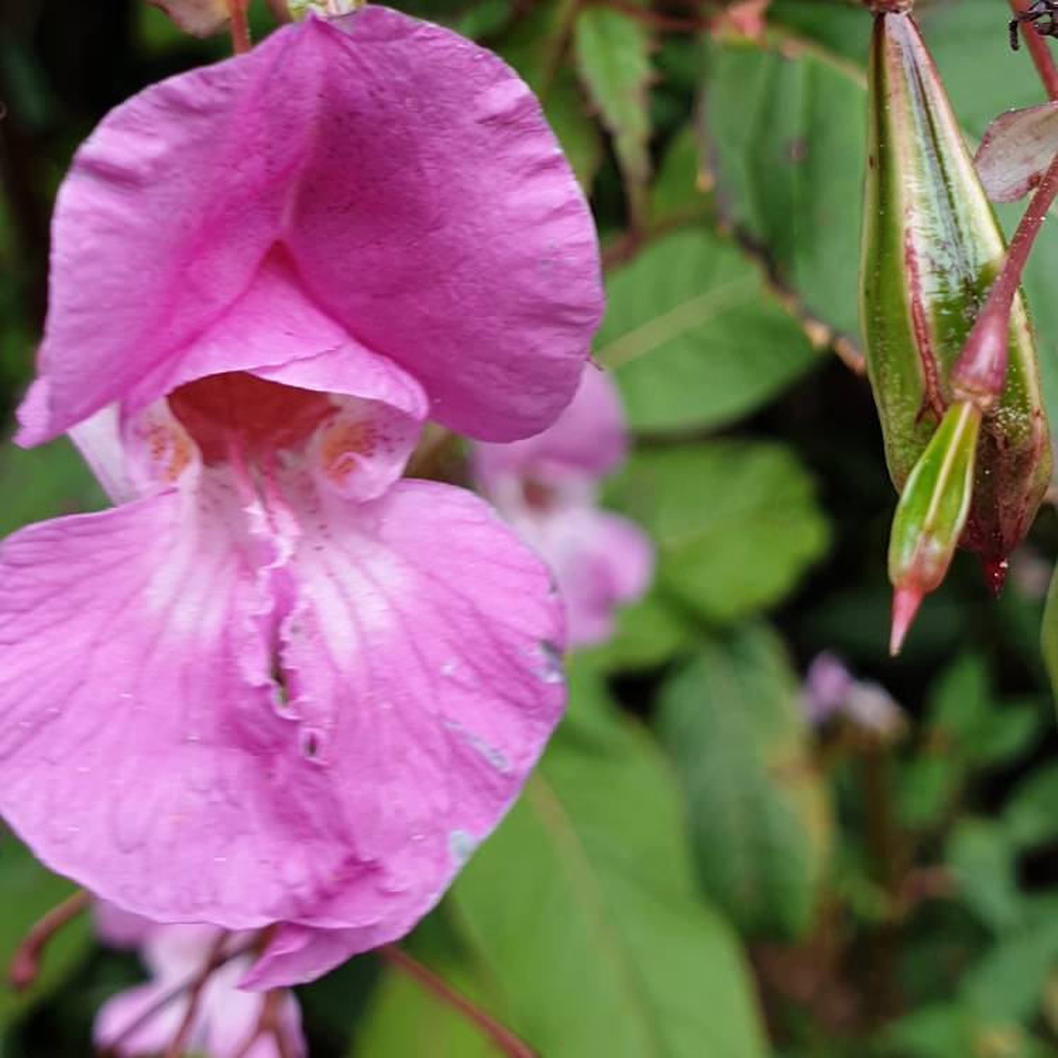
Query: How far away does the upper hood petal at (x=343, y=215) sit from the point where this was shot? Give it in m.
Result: 0.100 m
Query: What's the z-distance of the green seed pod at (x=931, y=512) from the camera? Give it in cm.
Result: 8.7 cm
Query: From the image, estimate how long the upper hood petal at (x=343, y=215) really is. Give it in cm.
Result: 2.3 cm
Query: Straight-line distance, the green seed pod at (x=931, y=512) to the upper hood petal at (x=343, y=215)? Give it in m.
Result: 0.030 m
